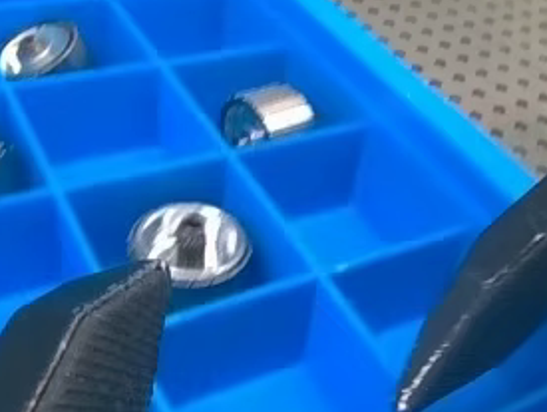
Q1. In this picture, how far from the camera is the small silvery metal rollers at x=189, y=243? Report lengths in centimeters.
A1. About 21.4 cm.

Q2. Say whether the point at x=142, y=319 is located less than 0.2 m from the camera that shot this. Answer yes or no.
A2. yes

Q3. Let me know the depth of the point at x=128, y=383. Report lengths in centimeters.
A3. I'd say 8.9 cm.

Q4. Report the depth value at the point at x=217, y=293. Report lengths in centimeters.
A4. Roughly 21.5 cm from the viewpoint.

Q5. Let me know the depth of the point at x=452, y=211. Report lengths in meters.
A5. 0.224 m, roughly.

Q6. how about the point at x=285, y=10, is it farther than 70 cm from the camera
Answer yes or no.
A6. no

